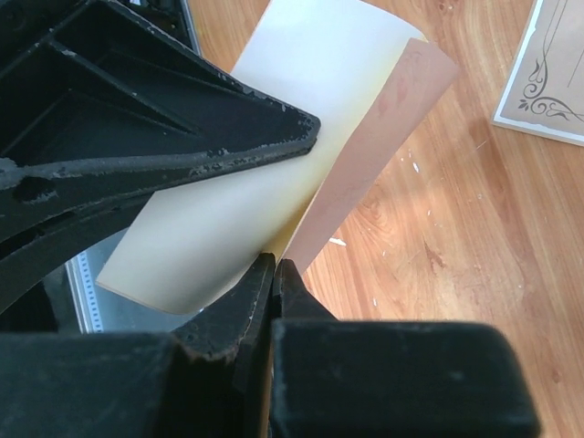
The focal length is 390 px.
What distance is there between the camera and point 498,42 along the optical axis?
0.876ft

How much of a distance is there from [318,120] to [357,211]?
0.238 metres

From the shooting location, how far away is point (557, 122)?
0.817ft

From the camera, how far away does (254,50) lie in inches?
5.53

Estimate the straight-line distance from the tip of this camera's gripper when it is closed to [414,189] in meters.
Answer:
0.204

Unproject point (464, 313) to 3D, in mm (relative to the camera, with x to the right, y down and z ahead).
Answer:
(134, 73, 303)

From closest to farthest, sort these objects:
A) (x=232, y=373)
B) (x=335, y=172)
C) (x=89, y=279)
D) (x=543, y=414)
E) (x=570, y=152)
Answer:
1. (x=232, y=373)
2. (x=335, y=172)
3. (x=570, y=152)
4. (x=543, y=414)
5. (x=89, y=279)

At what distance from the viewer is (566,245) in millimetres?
255

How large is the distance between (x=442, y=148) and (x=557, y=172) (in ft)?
0.257

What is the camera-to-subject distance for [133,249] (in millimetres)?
112

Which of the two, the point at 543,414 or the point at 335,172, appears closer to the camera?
the point at 335,172

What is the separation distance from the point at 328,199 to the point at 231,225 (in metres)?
0.039

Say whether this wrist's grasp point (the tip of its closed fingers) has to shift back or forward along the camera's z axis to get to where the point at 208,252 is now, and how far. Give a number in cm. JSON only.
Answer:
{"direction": "back", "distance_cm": 3.1}

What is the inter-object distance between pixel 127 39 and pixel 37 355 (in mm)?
117

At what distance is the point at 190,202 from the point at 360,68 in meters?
0.072

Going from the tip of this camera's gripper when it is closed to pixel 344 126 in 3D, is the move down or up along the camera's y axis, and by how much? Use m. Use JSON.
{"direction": "up", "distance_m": 0.048}

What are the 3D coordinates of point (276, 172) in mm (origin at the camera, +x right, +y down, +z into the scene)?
(-5, -15, 123)

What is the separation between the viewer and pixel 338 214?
0.152 metres

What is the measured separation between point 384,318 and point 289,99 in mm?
264

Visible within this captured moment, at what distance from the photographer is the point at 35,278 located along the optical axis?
0.376 feet

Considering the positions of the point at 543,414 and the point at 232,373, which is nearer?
the point at 232,373

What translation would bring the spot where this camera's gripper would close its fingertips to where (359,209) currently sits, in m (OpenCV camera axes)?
(0.067, -0.026, 0.205)

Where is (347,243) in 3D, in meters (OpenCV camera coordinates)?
(0.052, 0.022, 0.366)

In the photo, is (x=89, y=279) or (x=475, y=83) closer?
(x=475, y=83)

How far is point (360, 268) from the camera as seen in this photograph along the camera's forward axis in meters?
0.360

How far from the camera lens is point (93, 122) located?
11.4 centimetres

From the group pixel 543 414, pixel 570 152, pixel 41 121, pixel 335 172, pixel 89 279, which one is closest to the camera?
pixel 41 121
